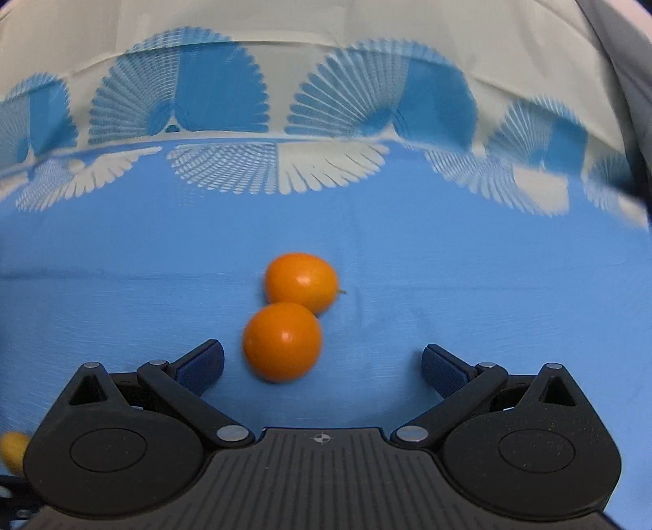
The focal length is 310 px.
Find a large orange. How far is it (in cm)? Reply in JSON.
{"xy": [281, 337], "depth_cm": 12.6}
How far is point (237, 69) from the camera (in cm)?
31.1
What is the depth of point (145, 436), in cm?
5.0
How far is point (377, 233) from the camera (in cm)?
22.2
